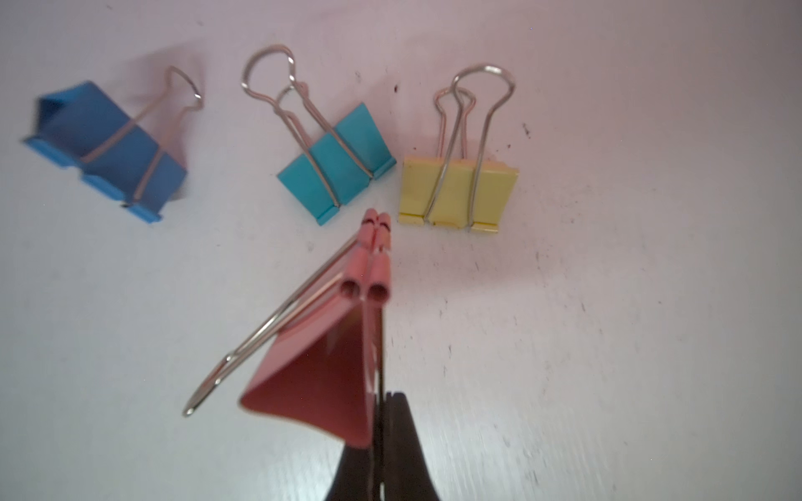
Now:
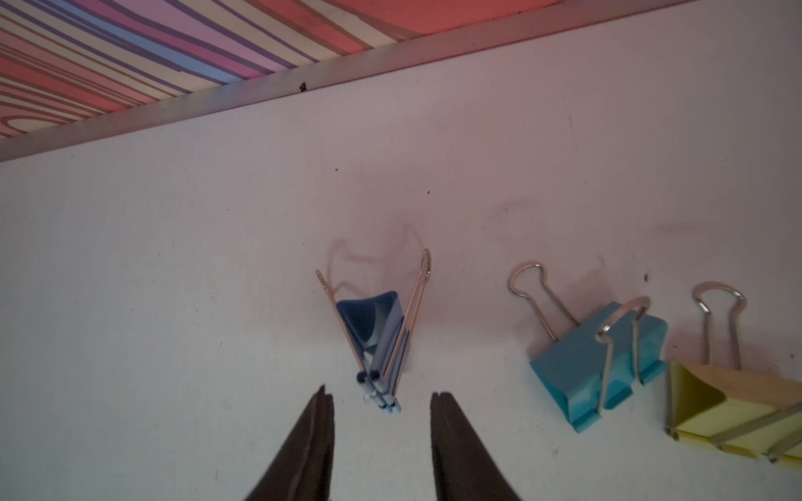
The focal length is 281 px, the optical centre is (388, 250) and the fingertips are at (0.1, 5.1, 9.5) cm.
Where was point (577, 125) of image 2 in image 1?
out of view
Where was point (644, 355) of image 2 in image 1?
[373, 151]
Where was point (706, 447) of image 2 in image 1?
[420, 225]
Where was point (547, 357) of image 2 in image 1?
[293, 165]
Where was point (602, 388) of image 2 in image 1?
[333, 182]
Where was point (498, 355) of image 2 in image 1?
[263, 176]
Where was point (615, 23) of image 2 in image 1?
out of view
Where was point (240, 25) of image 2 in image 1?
out of view
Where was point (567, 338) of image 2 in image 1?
[316, 146]
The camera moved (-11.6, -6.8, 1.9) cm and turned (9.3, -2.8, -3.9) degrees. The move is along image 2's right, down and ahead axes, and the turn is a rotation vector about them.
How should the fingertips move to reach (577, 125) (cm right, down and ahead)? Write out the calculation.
In image 1: out of view, so can't triangulate
Depth by eye ≈ 16.4 cm
Right of the camera ≈ 11.0 cm
Down from the camera ≈ -6.8 cm
Offset = (right, down, depth) - fingertips = (11.0, -6.8, 16.4) - (0.1, 5.1, 9.5) = (10.9, -11.9, 6.9) cm
Between the fingers? no
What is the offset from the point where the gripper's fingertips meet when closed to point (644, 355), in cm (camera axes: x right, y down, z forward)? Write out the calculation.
In image 1: (373, 151)
Lens distortion: small
With the camera's turn undone = (373, 151) rotated by (-9.3, 2.8, 3.9) degrees = (392, 200)
Disparity in x = 392 - 644 = -252 px
Pixels from centre = 392 - 388 = 4 px
Depth = (focal length × move right - pixels from centre × move ahead) / disparity = (281 × (-11.6) - 4 × 1.9) / (-252) = (-3259.6 - 7.6) / (-252) = -3267.2 / (-252) = 13.0 cm
Right of the camera ≈ 11.9 cm
Down from the camera ≈ 4.6 cm
Offset = (right, down, depth) - fingertips = (11.9, 4.6, 13.0) - (0.1, 5.1, 9.5) = (11.8, -0.5, 3.5) cm
Between the fingers? no
